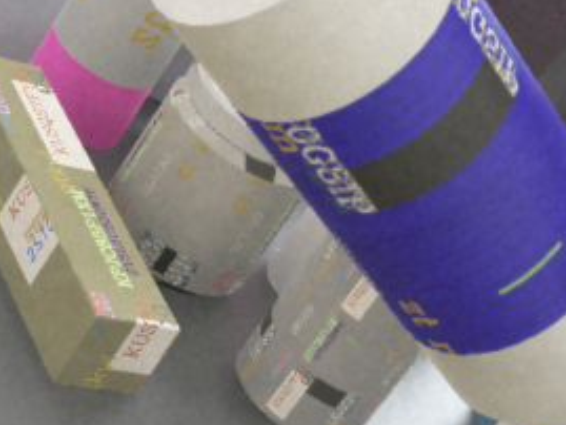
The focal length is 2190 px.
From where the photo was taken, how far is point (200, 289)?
41.04 inches

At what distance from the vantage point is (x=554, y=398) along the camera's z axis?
2.243 ft

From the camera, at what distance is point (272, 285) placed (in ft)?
3.618

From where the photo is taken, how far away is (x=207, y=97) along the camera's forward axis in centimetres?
100.7

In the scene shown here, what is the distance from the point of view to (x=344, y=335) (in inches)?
38.11

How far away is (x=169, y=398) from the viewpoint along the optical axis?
971 millimetres

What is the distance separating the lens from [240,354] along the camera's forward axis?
1.014 metres

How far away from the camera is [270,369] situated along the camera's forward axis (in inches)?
38.96
